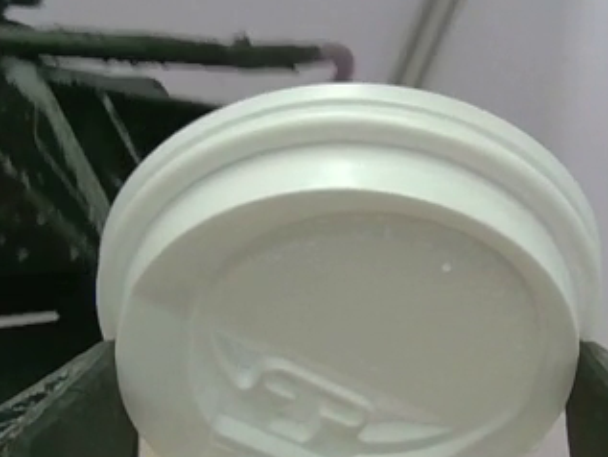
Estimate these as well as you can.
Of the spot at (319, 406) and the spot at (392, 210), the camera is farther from the spot at (319, 406).
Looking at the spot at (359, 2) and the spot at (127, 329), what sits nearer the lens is the spot at (127, 329).
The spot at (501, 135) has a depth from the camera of 0.13 m.
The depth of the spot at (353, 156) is 0.12 m.
